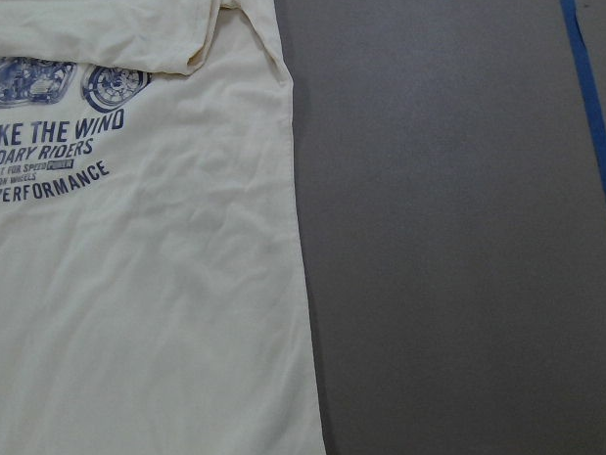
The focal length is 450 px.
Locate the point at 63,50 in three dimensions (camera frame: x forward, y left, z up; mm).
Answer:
(338, 179, 133)

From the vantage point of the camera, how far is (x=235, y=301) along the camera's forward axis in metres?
0.272

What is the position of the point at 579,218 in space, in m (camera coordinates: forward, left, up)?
(0.270, -0.165, 0.005)

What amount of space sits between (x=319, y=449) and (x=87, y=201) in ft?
0.698

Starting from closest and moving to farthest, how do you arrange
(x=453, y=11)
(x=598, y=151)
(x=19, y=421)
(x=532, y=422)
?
(x=532, y=422), (x=19, y=421), (x=598, y=151), (x=453, y=11)

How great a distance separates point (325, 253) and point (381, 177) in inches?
2.42

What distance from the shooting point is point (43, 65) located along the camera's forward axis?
1.108 feet

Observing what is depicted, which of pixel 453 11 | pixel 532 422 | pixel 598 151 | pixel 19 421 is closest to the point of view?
pixel 532 422

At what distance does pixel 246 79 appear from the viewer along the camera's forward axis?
319mm

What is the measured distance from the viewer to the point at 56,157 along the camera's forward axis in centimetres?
30.9

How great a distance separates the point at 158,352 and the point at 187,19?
239mm

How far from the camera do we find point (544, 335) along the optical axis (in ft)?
0.829

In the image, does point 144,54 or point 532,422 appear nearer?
point 532,422

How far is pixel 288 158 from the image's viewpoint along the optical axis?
29.9 cm

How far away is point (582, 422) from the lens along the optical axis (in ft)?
0.781

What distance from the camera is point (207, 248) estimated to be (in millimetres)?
283

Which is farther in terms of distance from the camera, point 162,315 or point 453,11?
point 453,11

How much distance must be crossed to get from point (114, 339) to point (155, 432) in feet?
0.196

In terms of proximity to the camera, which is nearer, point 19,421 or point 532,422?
point 532,422

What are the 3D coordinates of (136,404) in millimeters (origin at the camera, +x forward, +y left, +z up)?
(259, 95, -101)

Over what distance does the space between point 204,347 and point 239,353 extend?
0.070 feet

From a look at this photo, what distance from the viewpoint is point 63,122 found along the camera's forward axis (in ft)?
1.055
